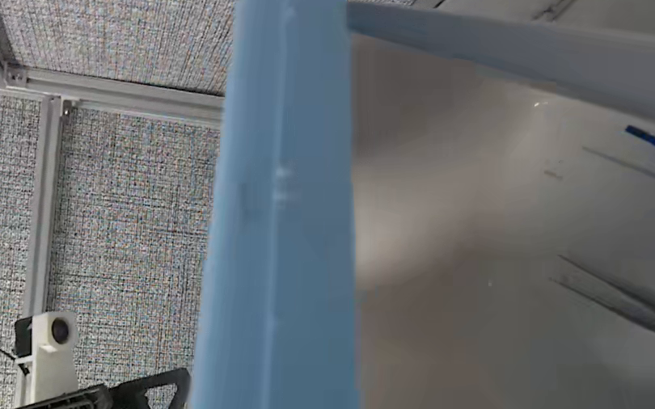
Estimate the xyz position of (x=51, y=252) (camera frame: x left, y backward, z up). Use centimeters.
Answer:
(43.7, -78.8, -6.9)

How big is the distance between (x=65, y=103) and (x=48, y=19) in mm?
187

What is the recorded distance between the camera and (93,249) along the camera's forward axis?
0.824 meters

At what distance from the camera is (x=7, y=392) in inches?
29.08

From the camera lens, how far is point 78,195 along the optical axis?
82.5 cm

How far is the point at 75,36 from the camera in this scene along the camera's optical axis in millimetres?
700

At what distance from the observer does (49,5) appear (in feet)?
2.038

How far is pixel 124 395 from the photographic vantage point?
0.431 meters

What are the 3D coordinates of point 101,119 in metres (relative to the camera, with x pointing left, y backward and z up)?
(0.374, -0.856, 0.135)

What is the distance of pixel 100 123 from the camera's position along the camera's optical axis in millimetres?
855

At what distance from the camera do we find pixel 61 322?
41.7cm

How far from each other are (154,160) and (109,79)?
0.458 ft

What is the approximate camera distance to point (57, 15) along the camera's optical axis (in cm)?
64.4

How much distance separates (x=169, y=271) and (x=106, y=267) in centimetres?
10.5

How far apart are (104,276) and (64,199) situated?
0.134 metres

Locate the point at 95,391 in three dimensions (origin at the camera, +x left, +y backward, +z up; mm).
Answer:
(158, -339, -120)
